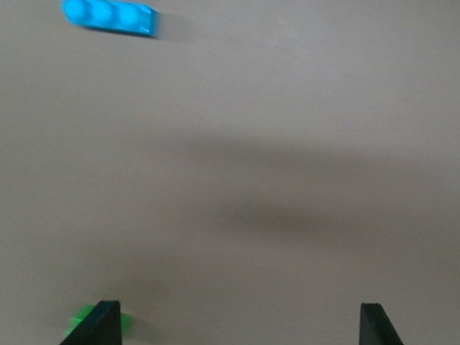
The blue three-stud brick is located 16.0 in from the end effector's fingertips.
